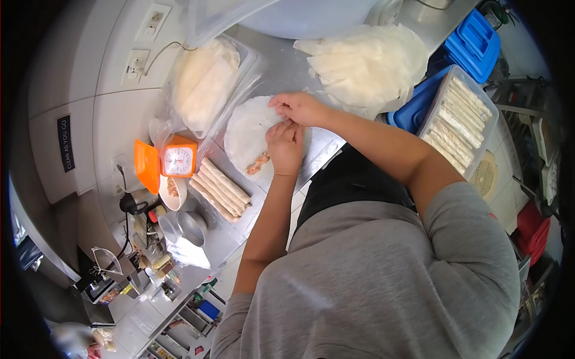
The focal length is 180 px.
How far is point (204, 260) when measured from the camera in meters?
0.811

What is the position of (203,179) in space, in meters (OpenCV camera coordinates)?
(-0.289, -0.016, 0.570)

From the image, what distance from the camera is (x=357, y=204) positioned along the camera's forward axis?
11.66 inches

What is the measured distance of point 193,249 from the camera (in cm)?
79.9

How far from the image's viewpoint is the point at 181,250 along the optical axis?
2.696 ft

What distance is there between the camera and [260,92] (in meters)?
0.418

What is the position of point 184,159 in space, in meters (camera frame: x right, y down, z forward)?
(-0.354, -0.084, 0.542)

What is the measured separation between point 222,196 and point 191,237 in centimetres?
28.1

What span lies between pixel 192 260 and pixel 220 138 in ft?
2.380

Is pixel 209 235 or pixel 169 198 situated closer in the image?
pixel 169 198

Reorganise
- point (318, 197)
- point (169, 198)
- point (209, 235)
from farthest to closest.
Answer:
point (209, 235), point (169, 198), point (318, 197)

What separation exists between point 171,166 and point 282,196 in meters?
0.421

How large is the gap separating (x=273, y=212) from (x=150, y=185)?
0.444 m

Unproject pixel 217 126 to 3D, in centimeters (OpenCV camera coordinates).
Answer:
(-21.5, -17.2, 49.6)

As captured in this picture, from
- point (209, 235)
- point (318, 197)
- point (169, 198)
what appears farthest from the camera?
point (209, 235)

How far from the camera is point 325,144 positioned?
0.419 meters

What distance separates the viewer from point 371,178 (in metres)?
0.402

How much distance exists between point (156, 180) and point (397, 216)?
2.079 feet

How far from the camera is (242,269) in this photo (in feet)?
1.095

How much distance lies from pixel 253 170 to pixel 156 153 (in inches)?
12.43

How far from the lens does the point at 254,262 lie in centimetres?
34.2
